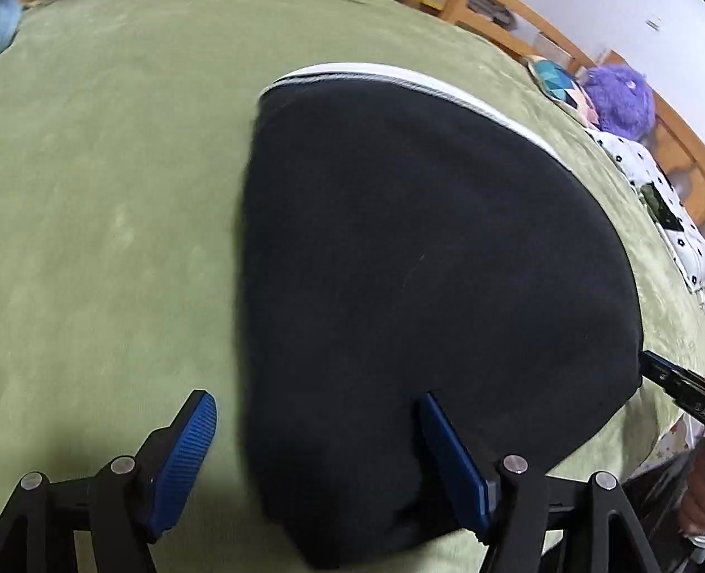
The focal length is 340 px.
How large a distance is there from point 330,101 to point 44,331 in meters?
0.190

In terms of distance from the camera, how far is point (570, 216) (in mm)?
198

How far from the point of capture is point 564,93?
87.1 centimetres

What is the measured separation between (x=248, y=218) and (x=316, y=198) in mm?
34

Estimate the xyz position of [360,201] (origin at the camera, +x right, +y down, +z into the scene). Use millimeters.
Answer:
(4, -37, 149)

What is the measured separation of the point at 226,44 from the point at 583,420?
17.58 inches

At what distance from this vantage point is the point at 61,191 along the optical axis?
0.453ft

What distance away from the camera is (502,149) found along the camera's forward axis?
20.7 cm

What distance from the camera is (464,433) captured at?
88mm

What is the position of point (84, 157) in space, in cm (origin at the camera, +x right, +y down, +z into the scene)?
(-16.4, -8.6, 15.6)

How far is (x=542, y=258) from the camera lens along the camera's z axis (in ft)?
0.541

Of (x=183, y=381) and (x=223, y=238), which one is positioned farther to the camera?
(x=223, y=238)

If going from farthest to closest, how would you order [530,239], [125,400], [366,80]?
[366,80] > [530,239] > [125,400]

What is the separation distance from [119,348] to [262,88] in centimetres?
24.2

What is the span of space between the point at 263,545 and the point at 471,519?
8.0cm

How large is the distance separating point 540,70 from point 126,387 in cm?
139.1

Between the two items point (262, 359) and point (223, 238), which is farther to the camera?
point (223, 238)

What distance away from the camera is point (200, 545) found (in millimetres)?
88

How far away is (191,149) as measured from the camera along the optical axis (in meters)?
0.187

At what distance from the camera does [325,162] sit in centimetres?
15.8

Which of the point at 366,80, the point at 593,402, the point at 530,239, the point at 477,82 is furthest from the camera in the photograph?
the point at 477,82

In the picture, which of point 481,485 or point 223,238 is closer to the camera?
point 481,485

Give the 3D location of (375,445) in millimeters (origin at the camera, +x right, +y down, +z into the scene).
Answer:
(8, 52, 104)
